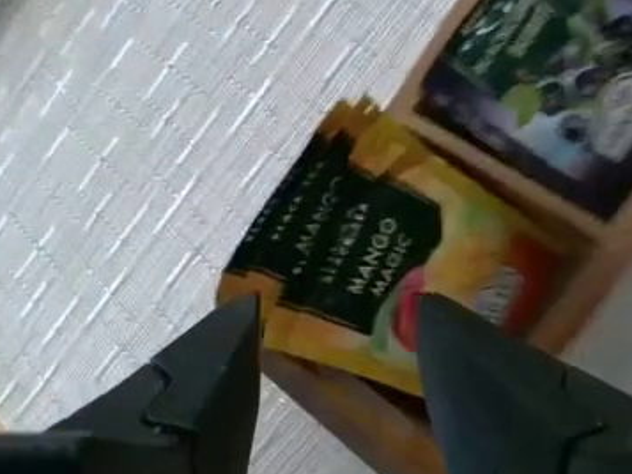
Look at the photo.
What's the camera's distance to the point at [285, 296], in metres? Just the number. 0.152
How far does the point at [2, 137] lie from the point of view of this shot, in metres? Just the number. 0.296
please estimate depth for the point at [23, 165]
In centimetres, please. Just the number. 28.8
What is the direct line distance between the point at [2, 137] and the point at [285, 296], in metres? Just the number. 0.225
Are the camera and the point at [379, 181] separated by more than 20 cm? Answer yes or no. no
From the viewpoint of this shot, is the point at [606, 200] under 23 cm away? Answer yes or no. yes
